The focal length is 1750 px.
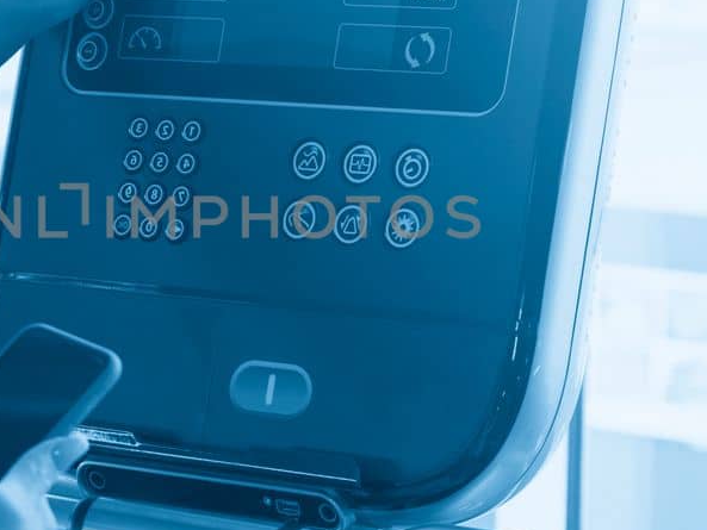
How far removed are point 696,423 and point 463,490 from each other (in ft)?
6.21

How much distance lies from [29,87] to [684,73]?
1851mm

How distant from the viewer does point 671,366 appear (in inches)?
105

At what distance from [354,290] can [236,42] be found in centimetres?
21

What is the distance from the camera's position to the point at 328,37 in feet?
4.06

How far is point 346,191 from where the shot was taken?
47.7 inches

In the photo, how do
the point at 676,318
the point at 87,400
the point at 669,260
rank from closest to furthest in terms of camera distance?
the point at 87,400, the point at 676,318, the point at 669,260

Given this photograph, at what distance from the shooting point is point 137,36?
1306 millimetres

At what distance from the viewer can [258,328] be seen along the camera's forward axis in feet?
4.02

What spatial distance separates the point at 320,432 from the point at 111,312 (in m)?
0.19

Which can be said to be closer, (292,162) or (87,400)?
(87,400)

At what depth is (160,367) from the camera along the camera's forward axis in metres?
1.25

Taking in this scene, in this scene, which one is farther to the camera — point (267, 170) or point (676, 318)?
point (676, 318)

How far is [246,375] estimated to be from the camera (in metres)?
1.22

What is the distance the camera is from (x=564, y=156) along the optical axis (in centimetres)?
114

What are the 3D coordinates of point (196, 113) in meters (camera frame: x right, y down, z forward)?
(-0.11, -0.11, 1.27)

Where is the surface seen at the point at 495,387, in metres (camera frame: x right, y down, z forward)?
(0.09, 0.08, 1.14)

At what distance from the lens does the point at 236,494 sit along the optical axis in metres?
1.19

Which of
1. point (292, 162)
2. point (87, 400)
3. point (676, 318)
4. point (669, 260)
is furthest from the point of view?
point (669, 260)

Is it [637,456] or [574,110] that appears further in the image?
[637,456]

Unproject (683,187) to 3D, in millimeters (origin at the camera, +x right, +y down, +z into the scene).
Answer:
(614, -146, 3336)

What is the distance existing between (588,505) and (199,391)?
1.13 metres

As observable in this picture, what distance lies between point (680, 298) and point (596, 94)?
1605 mm
